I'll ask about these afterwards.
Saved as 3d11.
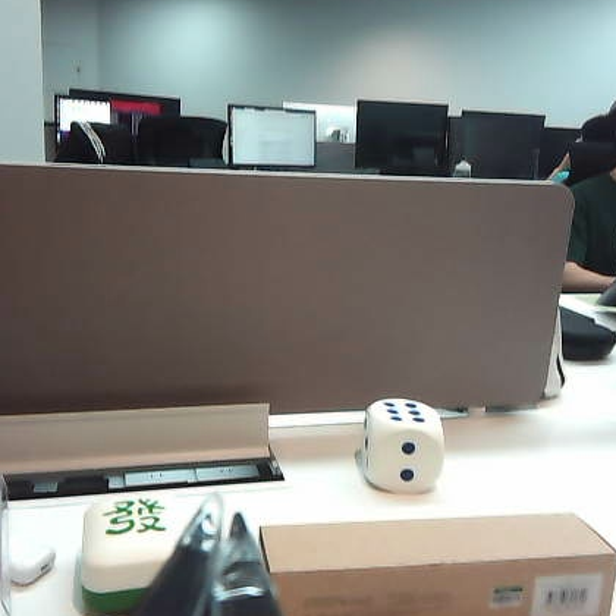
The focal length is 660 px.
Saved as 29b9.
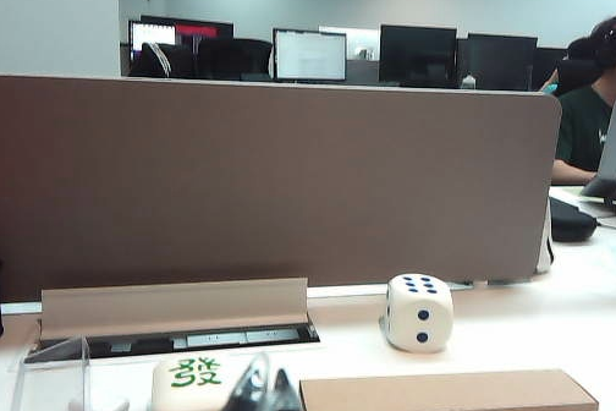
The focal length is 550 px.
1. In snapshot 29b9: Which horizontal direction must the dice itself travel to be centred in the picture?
left
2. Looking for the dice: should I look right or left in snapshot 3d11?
right
